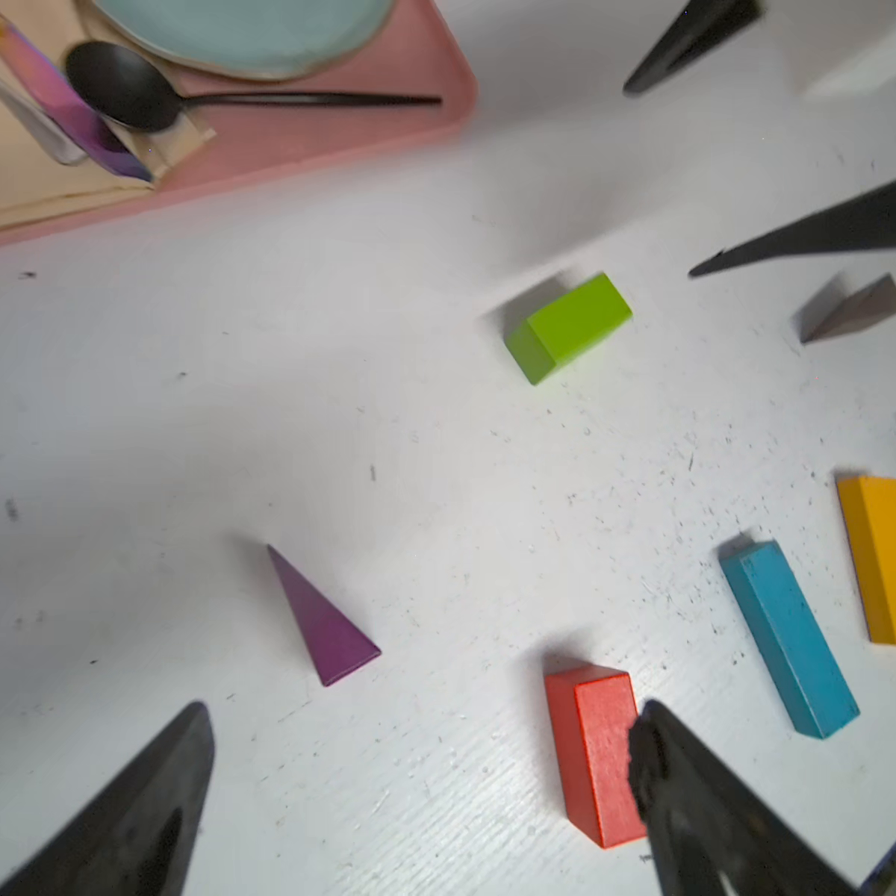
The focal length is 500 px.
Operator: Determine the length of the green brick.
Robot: 67 mm.
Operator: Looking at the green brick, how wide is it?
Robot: 29 mm.
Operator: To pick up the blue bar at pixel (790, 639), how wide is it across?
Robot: 32 mm.
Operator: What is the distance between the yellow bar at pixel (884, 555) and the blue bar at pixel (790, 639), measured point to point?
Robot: 87 mm.
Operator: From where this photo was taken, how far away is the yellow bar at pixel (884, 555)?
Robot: 291 mm.
